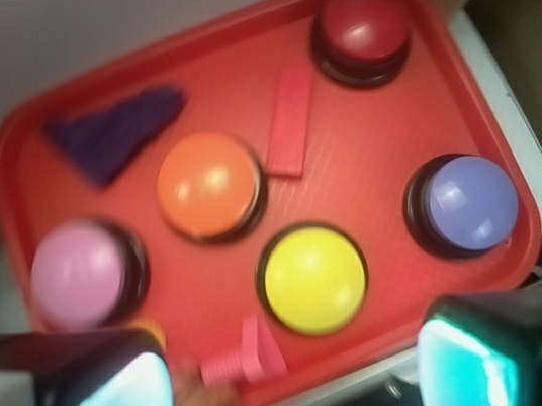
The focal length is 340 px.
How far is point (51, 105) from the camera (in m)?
0.274
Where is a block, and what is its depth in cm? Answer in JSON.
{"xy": [290, 118], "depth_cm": 27.3}
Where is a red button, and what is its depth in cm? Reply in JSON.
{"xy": [362, 28], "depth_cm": 25.4}
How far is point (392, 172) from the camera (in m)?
0.278
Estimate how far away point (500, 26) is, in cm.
28.8
